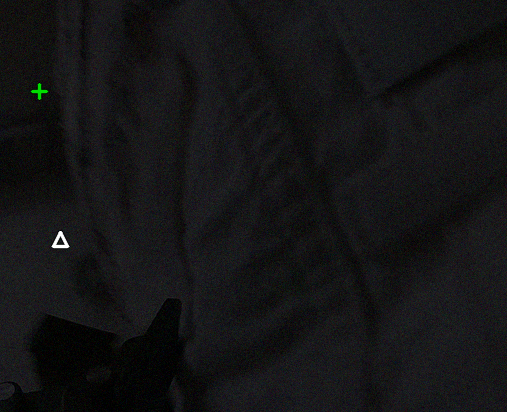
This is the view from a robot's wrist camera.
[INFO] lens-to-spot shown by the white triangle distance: 2.2 metres.
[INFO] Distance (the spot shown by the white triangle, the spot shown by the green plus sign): 1.0 metres.
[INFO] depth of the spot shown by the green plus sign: 1.8 metres.
